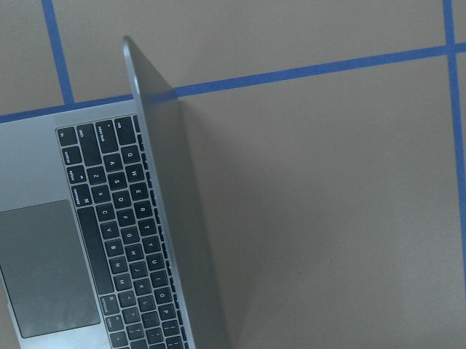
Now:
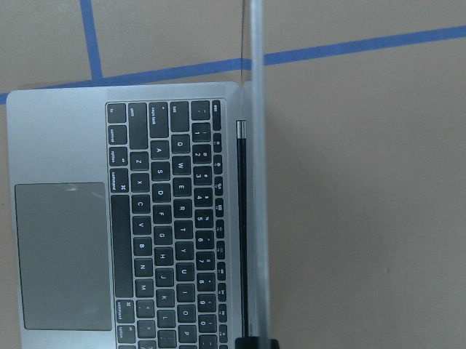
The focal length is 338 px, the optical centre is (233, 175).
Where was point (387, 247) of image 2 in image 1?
[329, 241]
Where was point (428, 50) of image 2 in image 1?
[360, 75]
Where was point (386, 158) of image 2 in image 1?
[326, 167]
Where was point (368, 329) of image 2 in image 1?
[315, 308]
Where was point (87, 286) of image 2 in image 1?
[71, 289]
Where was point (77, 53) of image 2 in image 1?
[49, 81]
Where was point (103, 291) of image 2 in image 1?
[87, 293]
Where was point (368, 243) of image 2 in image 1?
[313, 238]
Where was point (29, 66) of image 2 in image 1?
[3, 94]
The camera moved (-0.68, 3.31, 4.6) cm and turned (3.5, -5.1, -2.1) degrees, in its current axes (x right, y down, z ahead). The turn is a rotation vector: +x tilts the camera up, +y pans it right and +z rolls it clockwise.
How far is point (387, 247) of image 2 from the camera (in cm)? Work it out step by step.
In image 1: (329, 241)
Lens distortion: small
With the camera's turn undone = (329, 241) rotated by (-3.5, 5.1, 2.1) degrees = (361, 269)
Parallax in x = 361 - 387 = -26 px
Pixels from centre = 361 - 233 = 128 px
Depth = (focal length * move right - pixels from centre * move ahead) / parallax = (338 * (-0.68) - 128 * 4.6) / (-26) = (-229.84 - 588.8) / (-26) = -818.64 / (-26) = 31.5 cm
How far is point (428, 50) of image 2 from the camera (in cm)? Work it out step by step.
In image 1: (360, 75)
Lens distortion: small
With the camera's turn undone = (360, 75) rotated by (-3.5, 5.1, 2.1) degrees = (397, 99)
Parallax in y = 99 - 50 = 49 px
Pixels from centre = 99 - 175 = -76 px
Depth = (focal length * move down - pixels from centre * move ahead) / parallax = (338 * 3.31 - (-76) * 4.6) / 49 = (1118.78 - (-349.6)) / 49 = 1468.38 / 49 = 30.0 cm
